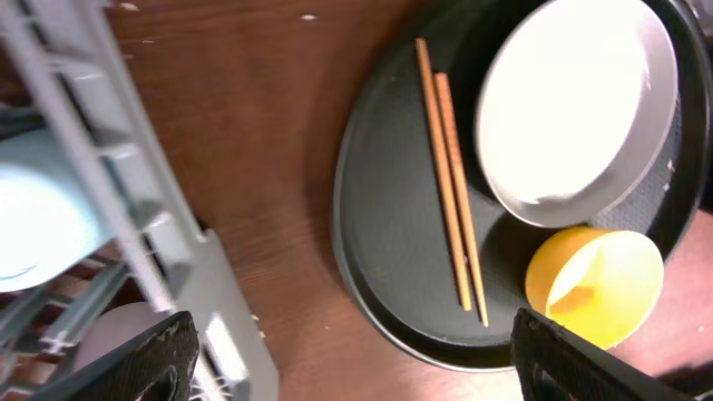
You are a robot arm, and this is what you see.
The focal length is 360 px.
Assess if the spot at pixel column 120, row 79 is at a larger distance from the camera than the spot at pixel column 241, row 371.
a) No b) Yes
a) No
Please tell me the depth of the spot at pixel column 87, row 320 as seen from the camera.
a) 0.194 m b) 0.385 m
a) 0.194 m
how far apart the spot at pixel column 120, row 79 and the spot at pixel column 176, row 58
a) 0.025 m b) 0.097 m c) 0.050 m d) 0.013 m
c) 0.050 m
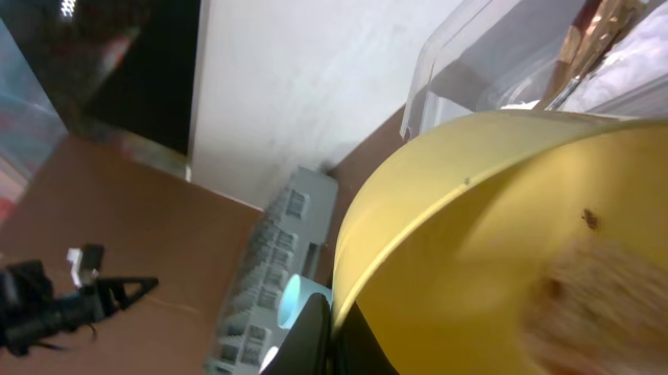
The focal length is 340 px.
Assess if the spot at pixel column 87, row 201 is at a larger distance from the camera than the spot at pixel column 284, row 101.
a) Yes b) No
a) Yes
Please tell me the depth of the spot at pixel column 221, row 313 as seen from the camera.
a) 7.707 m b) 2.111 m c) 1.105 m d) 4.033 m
c) 1.105 m
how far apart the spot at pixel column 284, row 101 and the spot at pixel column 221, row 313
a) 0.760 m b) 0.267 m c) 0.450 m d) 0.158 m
a) 0.760 m
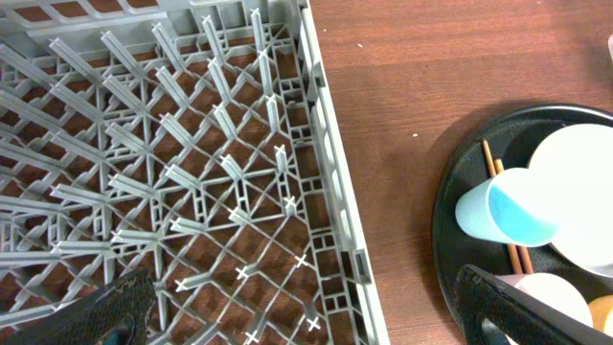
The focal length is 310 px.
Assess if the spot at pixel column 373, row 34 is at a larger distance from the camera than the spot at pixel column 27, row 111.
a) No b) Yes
b) Yes
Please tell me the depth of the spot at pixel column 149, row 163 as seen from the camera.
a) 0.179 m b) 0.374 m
b) 0.374 m
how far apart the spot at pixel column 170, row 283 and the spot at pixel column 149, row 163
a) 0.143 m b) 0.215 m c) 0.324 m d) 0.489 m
a) 0.143 m
